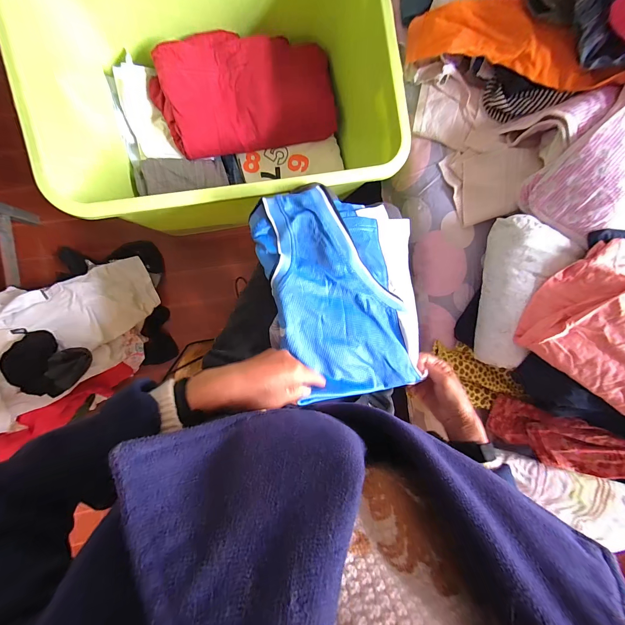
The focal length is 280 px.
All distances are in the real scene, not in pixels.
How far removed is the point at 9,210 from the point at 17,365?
403mm

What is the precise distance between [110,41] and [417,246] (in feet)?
2.706

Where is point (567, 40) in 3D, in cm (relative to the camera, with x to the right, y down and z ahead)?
(38.5, -41.0, 42.9)

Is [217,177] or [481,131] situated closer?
[481,131]

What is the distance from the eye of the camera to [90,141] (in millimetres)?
628

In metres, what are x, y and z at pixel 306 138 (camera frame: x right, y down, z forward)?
(-0.016, -0.475, 0.777)

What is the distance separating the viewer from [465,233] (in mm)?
568

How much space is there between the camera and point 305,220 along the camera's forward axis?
1.445 feet

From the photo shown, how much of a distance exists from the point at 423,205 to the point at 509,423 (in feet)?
1.489

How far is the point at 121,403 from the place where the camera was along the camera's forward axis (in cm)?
25.7

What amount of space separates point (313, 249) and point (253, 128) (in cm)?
48.2

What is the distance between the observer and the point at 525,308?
1.543ft

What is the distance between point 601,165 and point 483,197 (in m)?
0.158

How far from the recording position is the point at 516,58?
46.3 centimetres

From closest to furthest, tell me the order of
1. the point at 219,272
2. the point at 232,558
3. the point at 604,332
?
the point at 232,558 < the point at 604,332 < the point at 219,272

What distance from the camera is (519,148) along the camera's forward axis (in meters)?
0.505

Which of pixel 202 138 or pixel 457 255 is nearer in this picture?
pixel 457 255

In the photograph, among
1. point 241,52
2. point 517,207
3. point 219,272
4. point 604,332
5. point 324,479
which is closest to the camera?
point 324,479

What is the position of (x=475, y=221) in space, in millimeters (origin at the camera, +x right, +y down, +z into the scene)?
(319, -177, 556)

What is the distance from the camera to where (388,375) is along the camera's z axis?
435 mm

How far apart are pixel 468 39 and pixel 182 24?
2.133ft

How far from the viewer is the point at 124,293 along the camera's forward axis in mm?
769

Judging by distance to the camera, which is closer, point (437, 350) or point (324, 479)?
point (324, 479)
